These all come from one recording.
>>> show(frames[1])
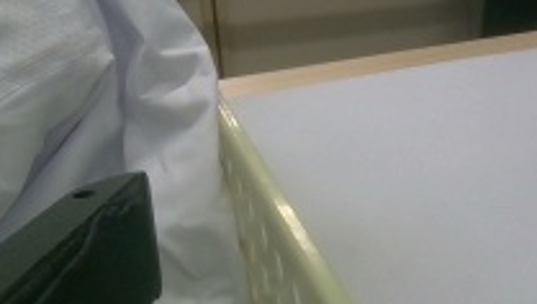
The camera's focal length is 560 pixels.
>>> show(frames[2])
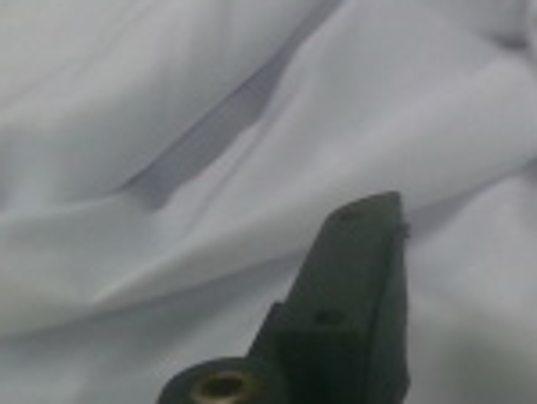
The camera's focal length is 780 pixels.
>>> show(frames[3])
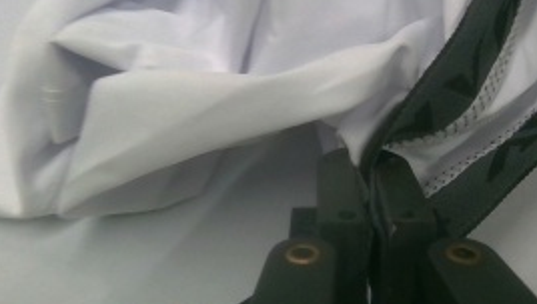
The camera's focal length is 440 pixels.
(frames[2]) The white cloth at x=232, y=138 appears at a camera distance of 0.190 m.
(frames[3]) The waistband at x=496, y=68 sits 0.099 m from the camera.
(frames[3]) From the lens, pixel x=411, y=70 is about 0.095 m away.
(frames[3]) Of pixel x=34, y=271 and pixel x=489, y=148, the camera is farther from pixel x=34, y=271.
